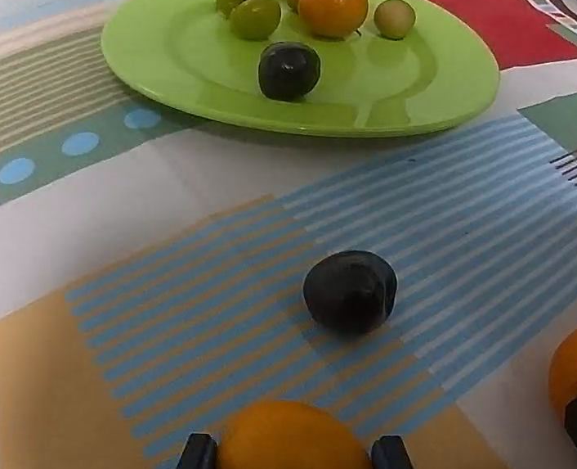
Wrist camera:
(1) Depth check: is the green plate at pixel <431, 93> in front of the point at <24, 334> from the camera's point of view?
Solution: No.
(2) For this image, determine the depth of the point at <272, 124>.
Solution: The distance between the lens and the point at <272, 124> is 194 mm.
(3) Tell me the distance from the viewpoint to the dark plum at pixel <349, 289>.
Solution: The dark plum at pixel <349, 289> lies at roughly 139 mm from the camera.
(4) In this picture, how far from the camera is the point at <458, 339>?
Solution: The range from the camera to the point at <458, 339> is 157 mm.
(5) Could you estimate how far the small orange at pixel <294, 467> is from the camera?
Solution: In this image, the depth of the small orange at pixel <294, 467> is roughly 95 mm.
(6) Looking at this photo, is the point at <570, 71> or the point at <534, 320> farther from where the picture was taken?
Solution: Comparing the point at <570, 71> with the point at <534, 320>, the object at greater depth is the point at <570, 71>.
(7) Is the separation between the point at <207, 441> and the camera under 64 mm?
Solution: No.
